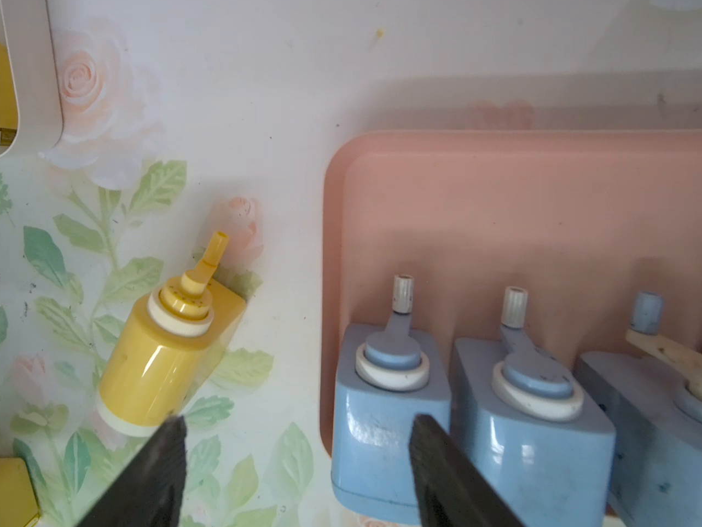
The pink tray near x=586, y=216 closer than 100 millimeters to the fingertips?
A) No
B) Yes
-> A
